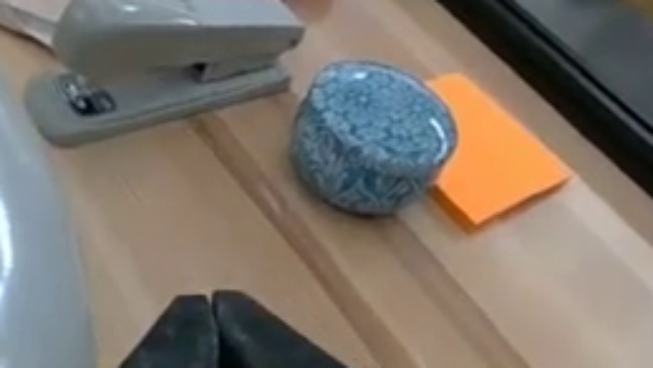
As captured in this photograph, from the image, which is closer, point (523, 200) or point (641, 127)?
point (523, 200)

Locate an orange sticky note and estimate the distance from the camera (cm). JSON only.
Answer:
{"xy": [495, 152], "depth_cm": 39.9}

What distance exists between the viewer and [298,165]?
1.106ft

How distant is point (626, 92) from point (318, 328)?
255 millimetres

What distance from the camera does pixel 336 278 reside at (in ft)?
1.044

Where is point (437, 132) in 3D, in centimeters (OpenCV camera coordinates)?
(4.0, -2.0, 33.6)

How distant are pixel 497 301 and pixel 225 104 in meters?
0.136

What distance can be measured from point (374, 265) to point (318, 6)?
169mm

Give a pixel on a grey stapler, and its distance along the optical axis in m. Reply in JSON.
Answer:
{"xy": [162, 59], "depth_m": 0.318}

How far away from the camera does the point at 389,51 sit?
43.6cm

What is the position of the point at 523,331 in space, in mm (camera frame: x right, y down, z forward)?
(72, 56, 336)

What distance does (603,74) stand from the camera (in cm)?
47.5

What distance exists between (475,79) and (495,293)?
140 mm

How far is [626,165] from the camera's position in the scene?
43.8cm

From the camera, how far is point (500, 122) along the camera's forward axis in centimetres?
41.7

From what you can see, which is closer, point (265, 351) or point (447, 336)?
point (265, 351)

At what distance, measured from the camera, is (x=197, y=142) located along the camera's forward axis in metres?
0.339

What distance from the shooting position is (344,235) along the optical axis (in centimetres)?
33.5
